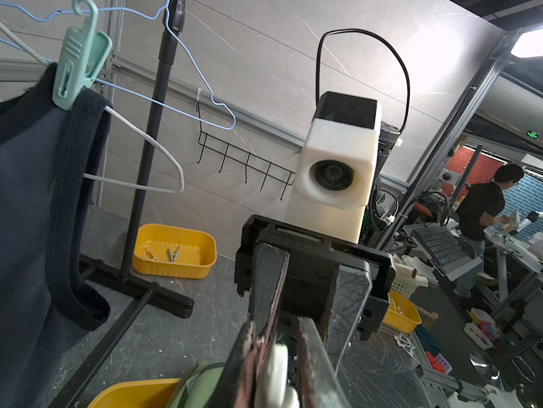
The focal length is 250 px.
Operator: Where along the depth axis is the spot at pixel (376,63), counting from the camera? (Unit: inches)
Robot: approx. 27.4 in
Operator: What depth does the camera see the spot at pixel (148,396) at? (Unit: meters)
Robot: approx. 0.475 m
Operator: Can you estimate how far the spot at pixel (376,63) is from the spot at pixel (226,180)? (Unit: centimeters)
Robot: approx. 57.7 cm
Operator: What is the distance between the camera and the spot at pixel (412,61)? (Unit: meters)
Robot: approx. 0.685 m
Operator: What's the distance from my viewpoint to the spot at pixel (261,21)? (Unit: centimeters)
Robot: approx. 68.1 cm
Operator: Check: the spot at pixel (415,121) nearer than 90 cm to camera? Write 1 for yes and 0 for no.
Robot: 1
